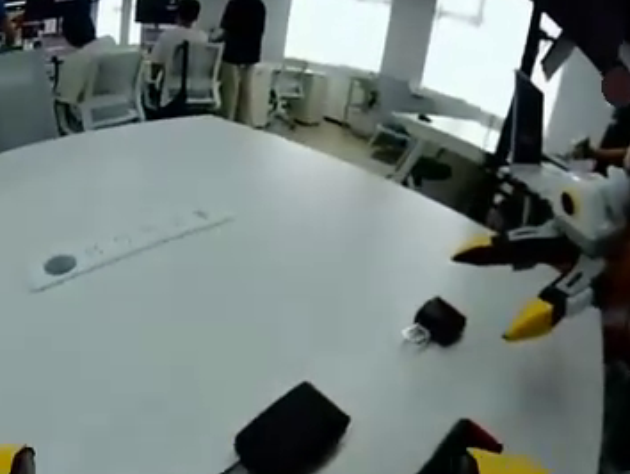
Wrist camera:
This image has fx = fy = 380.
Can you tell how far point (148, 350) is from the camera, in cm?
28.9 centimeters
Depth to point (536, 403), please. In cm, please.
32.8 centimeters
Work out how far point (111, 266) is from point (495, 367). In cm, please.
44.4 centimeters
